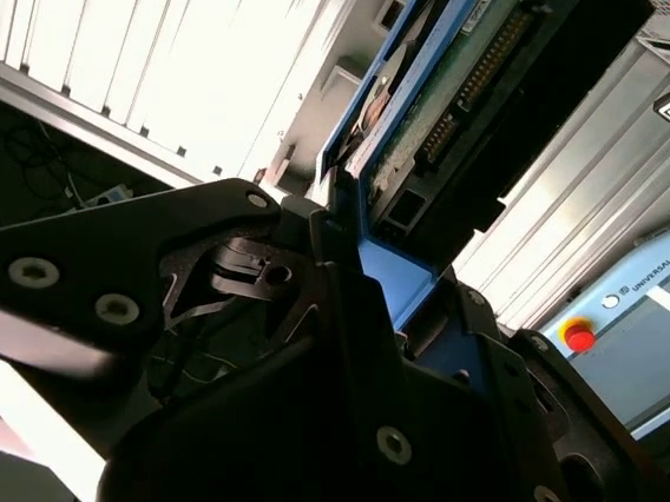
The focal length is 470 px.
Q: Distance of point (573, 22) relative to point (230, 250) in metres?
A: Straight line: 0.092m.
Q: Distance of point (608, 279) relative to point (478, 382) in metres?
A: Straight line: 0.464m.
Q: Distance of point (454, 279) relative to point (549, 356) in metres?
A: Straight line: 0.032m.
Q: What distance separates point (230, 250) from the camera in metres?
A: Maybe 0.105m.
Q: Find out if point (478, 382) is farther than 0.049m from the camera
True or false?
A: true
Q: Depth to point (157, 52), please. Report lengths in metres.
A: The camera is 0.424m from point (157, 52).
